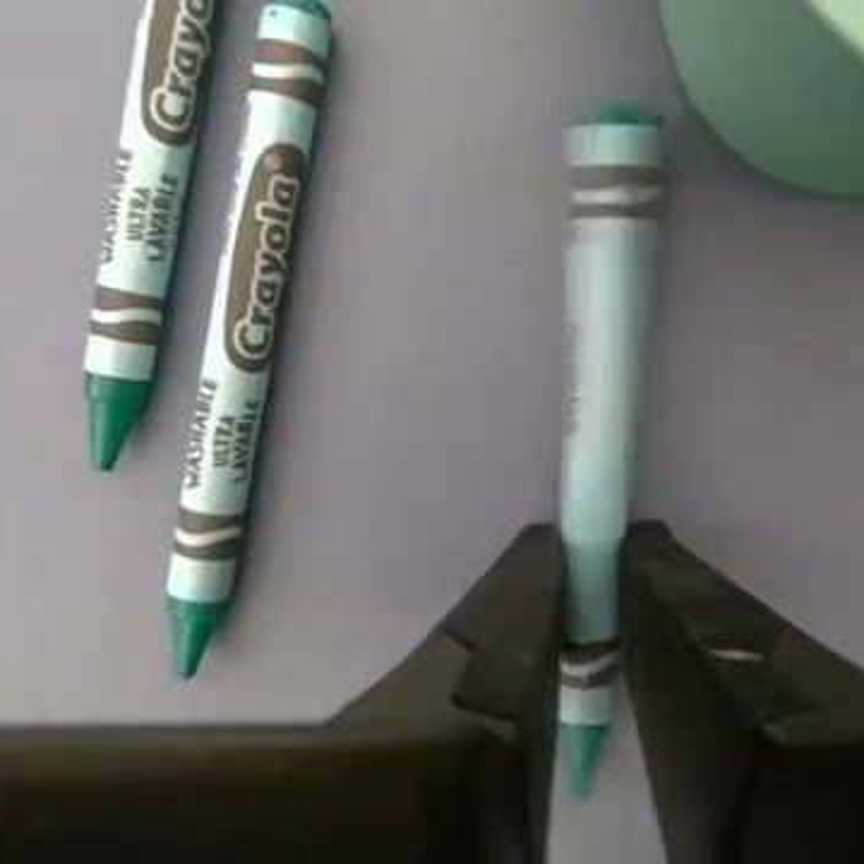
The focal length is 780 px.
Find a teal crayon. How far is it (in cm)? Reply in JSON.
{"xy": [615, 140], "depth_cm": 9.1}
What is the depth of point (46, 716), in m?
0.108
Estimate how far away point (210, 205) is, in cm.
9.9
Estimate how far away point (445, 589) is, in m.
0.104
